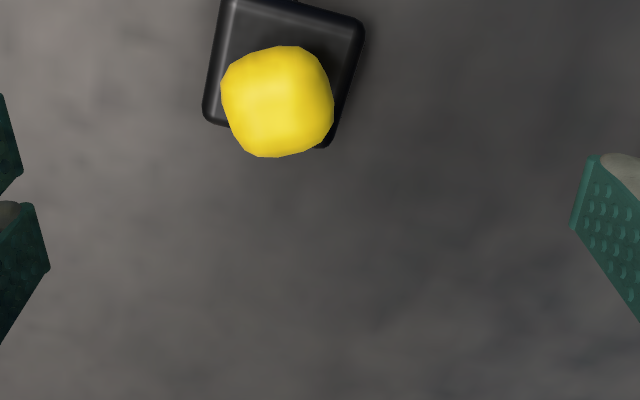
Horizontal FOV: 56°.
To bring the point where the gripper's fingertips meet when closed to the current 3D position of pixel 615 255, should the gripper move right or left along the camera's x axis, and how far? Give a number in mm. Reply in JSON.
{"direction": "right", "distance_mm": 61}

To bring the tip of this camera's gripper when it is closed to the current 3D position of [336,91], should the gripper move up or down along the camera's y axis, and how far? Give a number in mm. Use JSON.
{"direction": "up", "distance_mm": 35}

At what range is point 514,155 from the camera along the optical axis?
0.24m

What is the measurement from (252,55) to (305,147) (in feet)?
0.10

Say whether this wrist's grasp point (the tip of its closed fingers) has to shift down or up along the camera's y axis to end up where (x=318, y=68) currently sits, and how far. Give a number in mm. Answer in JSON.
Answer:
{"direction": "up", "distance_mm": 36}

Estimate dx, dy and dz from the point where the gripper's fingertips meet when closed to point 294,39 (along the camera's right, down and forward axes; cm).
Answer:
(-0.5, -5.0, 6.5)

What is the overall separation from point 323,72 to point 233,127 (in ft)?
0.10

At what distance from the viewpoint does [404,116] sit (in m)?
0.23

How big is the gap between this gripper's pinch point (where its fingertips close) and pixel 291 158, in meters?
0.11

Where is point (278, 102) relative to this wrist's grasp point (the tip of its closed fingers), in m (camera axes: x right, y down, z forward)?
(-0.009, -0.025, 0.041)

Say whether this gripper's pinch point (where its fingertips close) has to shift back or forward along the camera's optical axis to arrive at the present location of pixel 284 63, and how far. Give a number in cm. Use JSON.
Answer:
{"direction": "forward", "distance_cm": 4.0}

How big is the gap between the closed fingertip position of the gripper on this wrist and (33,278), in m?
0.06

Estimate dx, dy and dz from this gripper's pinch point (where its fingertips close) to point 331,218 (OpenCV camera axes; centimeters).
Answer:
(0.8, 1.1, 12.5)

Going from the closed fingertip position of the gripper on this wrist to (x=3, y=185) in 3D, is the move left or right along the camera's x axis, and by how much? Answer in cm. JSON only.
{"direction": "left", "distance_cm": 6.0}

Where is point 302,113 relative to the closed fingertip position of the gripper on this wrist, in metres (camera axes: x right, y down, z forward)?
(-0.002, -0.023, 0.044)

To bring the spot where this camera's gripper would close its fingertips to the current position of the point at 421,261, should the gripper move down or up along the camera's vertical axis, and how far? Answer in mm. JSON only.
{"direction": "down", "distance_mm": 31}

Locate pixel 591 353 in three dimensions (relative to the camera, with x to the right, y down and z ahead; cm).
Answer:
(13.7, 7.8, 30.3)

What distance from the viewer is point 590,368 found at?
309mm

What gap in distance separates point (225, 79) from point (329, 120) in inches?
1.33

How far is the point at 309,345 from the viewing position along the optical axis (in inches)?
11.69
